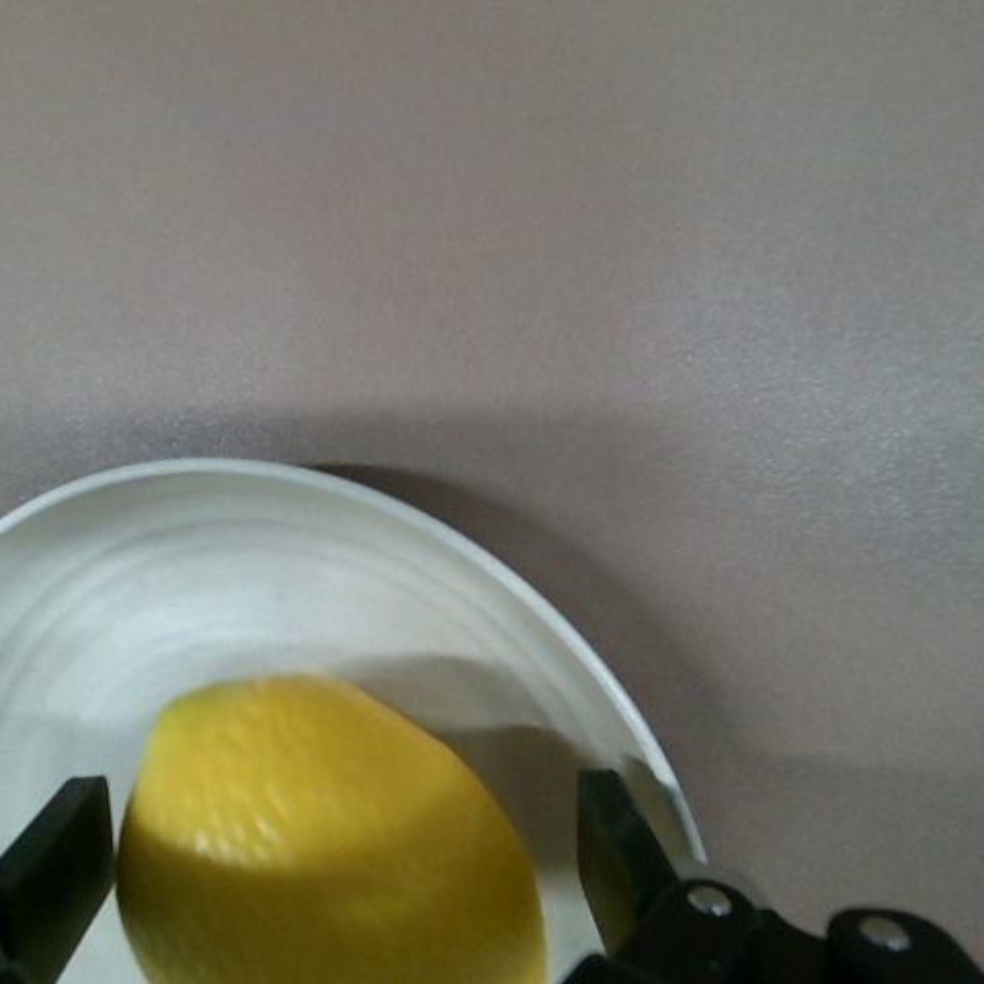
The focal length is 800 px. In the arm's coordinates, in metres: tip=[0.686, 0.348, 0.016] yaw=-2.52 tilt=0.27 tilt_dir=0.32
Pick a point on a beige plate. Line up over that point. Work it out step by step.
Beige plate: at (107, 595)
Where the gripper would land: (346, 784)
Gap right in the picture ≈ -0.060 m
Gap up in the picture ≈ 0.037 m
Picture right, in the arm's axes = (cos(yaw), sin(yaw)) = (cos(-2.52), sin(-2.52)) = (-0.813, -0.582)
Picture up, in the arm's axes = (-sin(yaw), cos(yaw)) = (0.582, -0.813)
Move = gap right × picture right + gap up × picture up = -0.060 × (-0.813, -0.582) + 0.037 × (0.582, -0.813) = (0.070, 0.005) m
New position = tip + move = (0.686, 0.348) + (0.070, 0.005) = (0.756, 0.353) m
Length of the move = √(0.070² + 0.005²) = 0.070 m
Already lined up (within 0.02 m)? 0.070 ≥ 0.02, so no
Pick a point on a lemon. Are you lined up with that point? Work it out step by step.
Lemon: at (329, 837)
Where the gripper would land: (346, 784)
Gap right in the picture ≈ 0.009 m, after correcting for the viewing angle (in raw pixels, the point is left of the landing spot)
Gap up in the picture ≈ 0.007 m, after correcting for the viewing angle (in raw pixels, the point is below the landing spot)
Picture right, in the arm's axes = (cos(yaw), sin(yaw)) = (cos(-2.52), sin(-2.52)) = (-0.813, -0.582)
Picture up, in the arm's axes = (-sin(yaw), cos(yaw)) = (0.582, -0.813)
Move = gap right × picture right + gap up × picture up = 0.009 × (-0.813, -0.582) + 0.007 × (0.582, -0.813) = (-0.003, -0.011) m
New position = tip + move = (0.686, 0.348) + (-0.003, -0.011) = (0.683, 0.337) m
Length of the move = √((-0.003)² + (-0.011)²) = 0.011 m
Lined up (within 0.02 m)? 0.011 < 0.02, so yes
